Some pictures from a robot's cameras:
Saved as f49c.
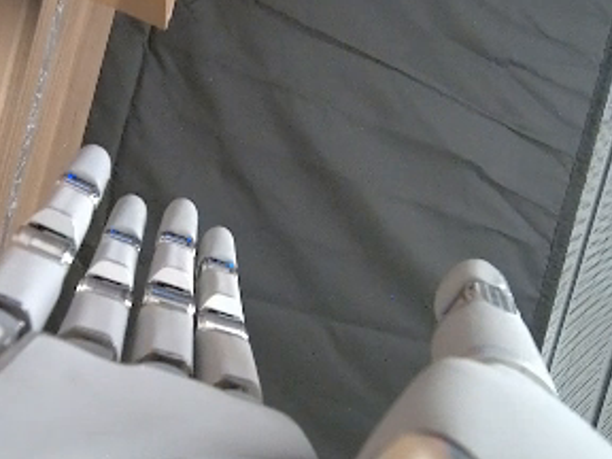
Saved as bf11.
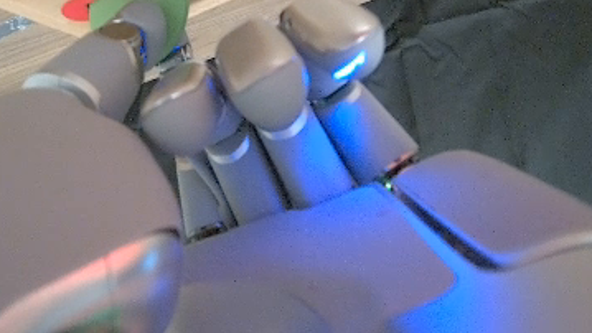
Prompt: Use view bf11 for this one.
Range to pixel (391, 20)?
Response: 0.513 m

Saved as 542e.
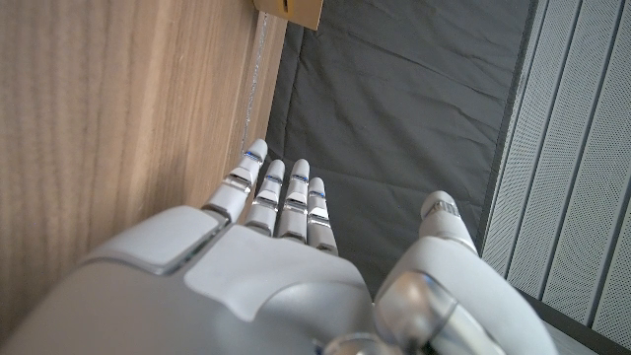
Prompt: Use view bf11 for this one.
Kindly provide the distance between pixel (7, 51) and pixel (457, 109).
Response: 0.526 m

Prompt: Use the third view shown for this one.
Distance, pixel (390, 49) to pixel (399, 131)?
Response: 0.240 m

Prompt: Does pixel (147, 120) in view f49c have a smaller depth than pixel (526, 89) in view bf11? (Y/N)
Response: N

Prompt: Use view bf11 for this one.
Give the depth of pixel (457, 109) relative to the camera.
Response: 0.519 m

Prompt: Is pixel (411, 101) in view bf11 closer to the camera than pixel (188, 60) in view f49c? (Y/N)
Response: Y

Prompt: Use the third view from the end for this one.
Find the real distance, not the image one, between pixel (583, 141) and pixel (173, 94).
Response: 0.720 m

